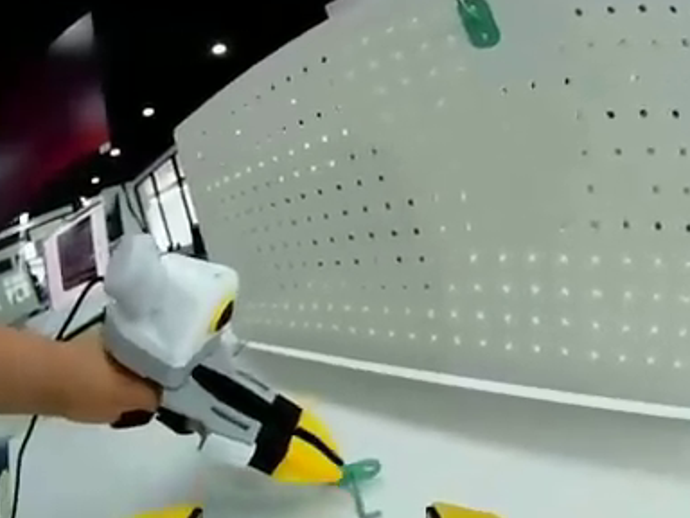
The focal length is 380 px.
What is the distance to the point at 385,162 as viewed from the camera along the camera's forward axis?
33.3 cm

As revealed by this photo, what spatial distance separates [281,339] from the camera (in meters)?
0.516

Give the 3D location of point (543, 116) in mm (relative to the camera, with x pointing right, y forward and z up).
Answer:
(142, 235, 109)

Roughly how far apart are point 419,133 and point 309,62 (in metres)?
0.139

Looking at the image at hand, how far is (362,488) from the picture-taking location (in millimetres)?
238

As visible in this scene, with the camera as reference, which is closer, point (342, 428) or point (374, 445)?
point (374, 445)

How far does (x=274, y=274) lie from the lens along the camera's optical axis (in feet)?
1.582

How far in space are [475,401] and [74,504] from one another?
0.409 meters

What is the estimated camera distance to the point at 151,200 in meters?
5.437

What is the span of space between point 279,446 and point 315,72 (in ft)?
1.088

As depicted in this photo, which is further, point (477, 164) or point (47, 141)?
point (47, 141)

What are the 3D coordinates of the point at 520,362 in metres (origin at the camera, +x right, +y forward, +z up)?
(0.155, 0.299, -0.084)

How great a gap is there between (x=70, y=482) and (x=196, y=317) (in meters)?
0.308

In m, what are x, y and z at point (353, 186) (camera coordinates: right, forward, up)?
(0.008, 0.364, 0.071)

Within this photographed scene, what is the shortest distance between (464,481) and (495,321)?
139 millimetres

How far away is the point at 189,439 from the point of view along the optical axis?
1.124 ft

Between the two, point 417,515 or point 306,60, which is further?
point 306,60

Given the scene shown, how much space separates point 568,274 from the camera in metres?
0.255

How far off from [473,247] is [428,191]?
0.059 metres

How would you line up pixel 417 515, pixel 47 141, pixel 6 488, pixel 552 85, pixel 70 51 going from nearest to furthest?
1. pixel 417 515
2. pixel 552 85
3. pixel 6 488
4. pixel 70 51
5. pixel 47 141

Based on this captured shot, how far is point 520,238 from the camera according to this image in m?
0.275

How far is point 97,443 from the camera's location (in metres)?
0.359

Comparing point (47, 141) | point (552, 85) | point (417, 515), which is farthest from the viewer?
point (47, 141)
